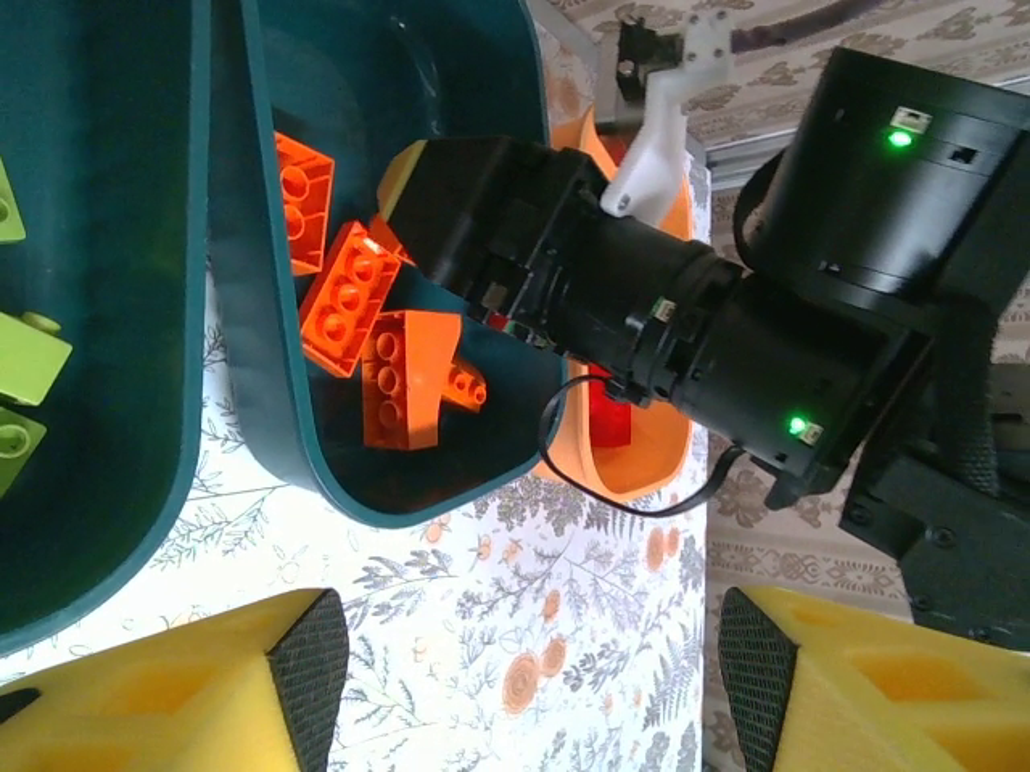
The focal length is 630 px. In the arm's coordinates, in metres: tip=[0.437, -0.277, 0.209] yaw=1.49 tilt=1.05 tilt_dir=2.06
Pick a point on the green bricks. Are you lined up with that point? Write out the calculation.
Green bricks: at (24, 346)
Where the gripper would land if lowered straight down: (149, 533)
Gap right in the picture ≈ -0.018 m
Gap up in the picture ≈ 0.051 m
Picture right, in the arm's axes = (cos(yaw), sin(yaw)) = (cos(1.49), sin(1.49)) = (0.081, 0.997)
Picture up, in the arm's axes = (-sin(yaw), cos(yaw)) = (-0.997, 0.081)
Move = gap right * picture right + gap up * picture up = -0.018 * (0.081, 0.997) + 0.051 * (-0.997, 0.081) = (-0.052, -0.014) m
Target = tip + move = (0.437, -0.277) + (-0.052, -0.014) = (0.385, -0.291) m
Length of the move = sqrt((-0.052)^2 + (-0.014)^2) = 0.054 m
Lined up (within 0.02 m)? 0.054 >= 0.02, so no
